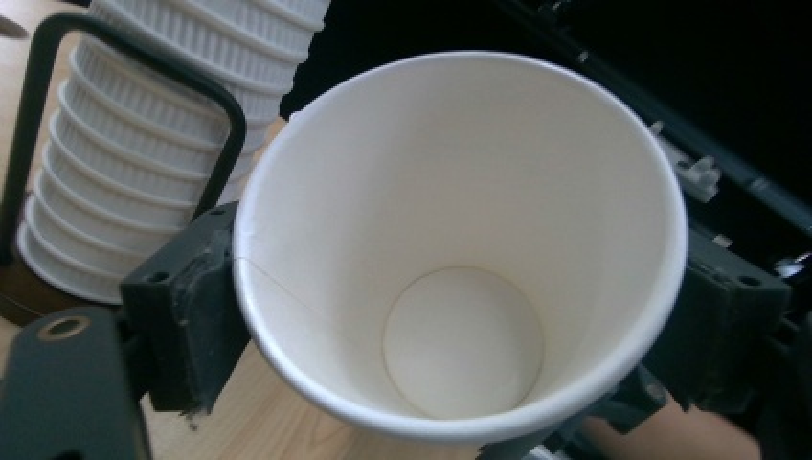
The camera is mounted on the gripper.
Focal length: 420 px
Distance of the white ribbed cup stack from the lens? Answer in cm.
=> 15.5 cm
